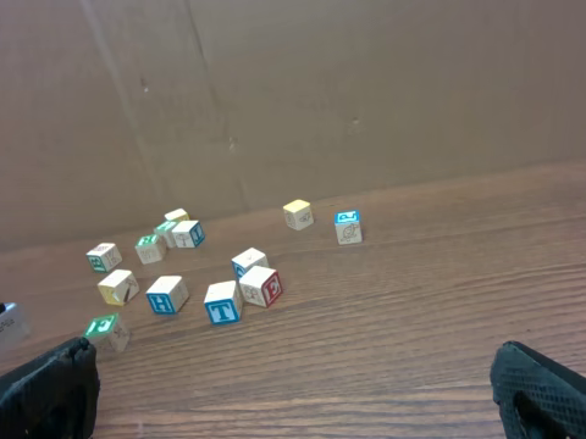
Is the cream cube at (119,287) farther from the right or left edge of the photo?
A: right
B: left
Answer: A
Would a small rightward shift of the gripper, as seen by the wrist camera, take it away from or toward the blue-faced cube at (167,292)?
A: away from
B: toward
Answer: A
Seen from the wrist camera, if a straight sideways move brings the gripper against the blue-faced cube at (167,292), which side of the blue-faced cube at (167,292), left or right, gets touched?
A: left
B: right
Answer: B
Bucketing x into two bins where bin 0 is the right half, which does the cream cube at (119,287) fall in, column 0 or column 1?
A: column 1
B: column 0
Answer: A
